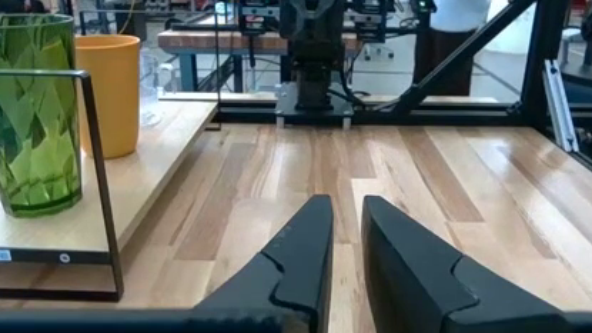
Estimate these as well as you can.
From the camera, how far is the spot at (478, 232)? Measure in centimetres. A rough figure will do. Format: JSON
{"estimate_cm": 46}

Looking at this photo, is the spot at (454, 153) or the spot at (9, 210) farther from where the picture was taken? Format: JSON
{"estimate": "spot at (454, 153)"}

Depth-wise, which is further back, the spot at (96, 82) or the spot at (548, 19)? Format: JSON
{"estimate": "spot at (548, 19)"}

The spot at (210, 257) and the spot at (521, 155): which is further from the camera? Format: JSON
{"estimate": "spot at (521, 155)"}

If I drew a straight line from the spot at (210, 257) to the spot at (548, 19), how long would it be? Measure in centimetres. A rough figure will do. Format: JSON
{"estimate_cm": 62}

